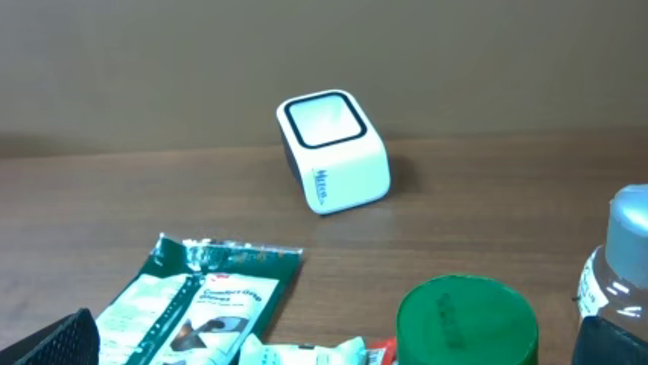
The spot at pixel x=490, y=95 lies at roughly 583 mm from the camera.
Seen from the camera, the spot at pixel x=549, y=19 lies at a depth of 526 mm.
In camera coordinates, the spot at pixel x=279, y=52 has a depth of 608 mm.
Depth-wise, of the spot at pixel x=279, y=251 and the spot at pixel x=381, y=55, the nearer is the spot at pixel x=279, y=251.
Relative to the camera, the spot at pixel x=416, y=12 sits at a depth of 551 mm.
